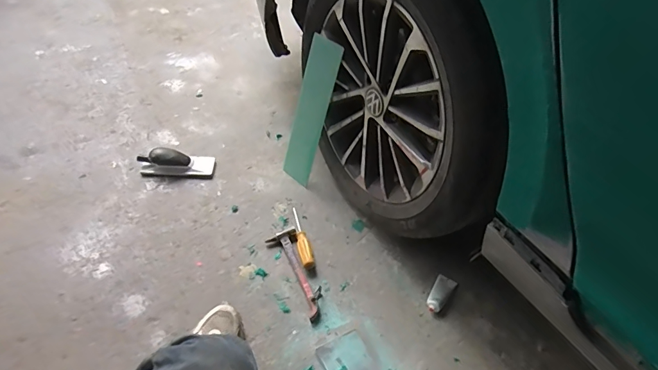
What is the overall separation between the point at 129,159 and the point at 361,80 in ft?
2.275

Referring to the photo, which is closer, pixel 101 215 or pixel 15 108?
pixel 101 215

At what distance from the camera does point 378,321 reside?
0.879 metres

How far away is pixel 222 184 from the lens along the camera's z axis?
43.69 inches

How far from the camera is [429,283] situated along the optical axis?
953mm

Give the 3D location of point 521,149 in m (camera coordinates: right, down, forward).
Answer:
(0.271, -0.050, 0.576)

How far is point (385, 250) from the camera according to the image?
100.9cm

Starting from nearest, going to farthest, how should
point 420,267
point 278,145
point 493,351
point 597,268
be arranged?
point 597,268 < point 493,351 < point 420,267 < point 278,145

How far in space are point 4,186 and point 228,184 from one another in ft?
1.827

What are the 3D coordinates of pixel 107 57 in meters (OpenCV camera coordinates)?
(-0.806, -0.464, 1.475)

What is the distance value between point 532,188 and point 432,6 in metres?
0.325

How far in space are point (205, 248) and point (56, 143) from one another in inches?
23.20

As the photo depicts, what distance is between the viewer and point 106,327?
82.8 centimetres

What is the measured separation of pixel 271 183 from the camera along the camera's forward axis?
1141 mm

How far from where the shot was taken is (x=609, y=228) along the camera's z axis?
0.515 metres

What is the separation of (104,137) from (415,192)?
35.82 inches

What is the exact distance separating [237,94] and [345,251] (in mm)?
719

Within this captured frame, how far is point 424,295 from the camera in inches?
36.55

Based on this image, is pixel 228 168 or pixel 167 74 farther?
pixel 167 74

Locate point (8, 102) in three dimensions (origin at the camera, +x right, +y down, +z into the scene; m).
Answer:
(-0.957, -0.245, 1.208)

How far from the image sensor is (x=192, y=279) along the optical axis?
910mm

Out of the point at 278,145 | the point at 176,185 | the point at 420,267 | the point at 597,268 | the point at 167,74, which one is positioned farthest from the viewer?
the point at 167,74

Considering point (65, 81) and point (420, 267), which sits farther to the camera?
point (65, 81)
